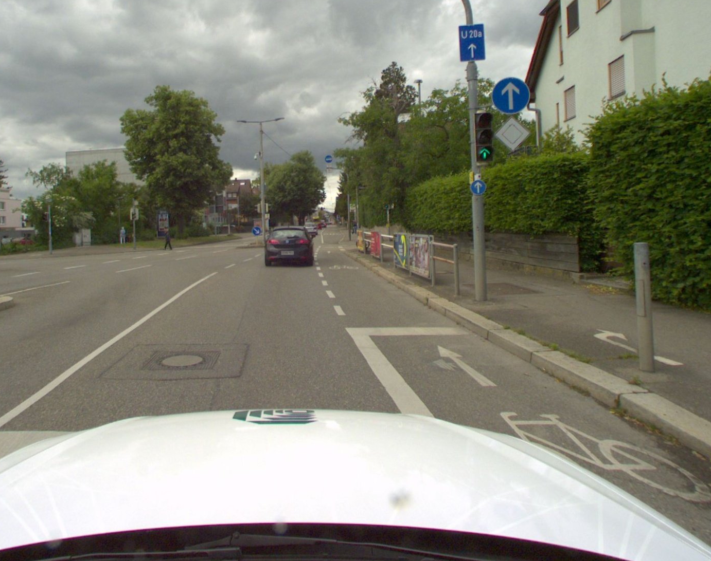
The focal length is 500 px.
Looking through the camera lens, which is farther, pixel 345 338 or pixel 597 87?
pixel 597 87

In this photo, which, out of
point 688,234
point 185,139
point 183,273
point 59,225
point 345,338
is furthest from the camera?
point 185,139

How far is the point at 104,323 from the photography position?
7380mm

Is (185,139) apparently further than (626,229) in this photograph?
Yes

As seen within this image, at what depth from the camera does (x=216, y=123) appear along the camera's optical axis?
4592 centimetres

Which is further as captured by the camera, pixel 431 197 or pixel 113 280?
pixel 431 197

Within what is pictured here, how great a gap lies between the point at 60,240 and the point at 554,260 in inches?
1419

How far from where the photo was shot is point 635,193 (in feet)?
26.5

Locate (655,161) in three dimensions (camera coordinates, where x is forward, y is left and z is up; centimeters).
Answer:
(756, -400, 166)

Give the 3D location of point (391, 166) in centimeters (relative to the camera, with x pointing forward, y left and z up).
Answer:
(2326, -151, 525)

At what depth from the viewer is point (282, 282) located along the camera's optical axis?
12.8 metres

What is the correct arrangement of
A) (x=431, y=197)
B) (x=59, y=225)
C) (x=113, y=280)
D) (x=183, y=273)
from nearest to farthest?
1. (x=113, y=280)
2. (x=183, y=273)
3. (x=431, y=197)
4. (x=59, y=225)

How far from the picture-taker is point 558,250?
1162 centimetres

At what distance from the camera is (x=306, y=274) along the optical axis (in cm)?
1490

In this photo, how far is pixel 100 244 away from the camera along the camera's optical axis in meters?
39.3

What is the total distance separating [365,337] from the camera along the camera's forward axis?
690cm

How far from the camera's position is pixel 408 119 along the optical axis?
2252cm

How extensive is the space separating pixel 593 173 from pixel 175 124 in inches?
1621

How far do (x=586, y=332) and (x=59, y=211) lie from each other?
125 feet

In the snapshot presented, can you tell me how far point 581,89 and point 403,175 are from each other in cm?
789

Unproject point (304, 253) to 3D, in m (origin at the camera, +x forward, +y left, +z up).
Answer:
(16.96, 1.84, 0.94)

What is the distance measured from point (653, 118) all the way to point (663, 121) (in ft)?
1.11

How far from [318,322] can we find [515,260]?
294 inches
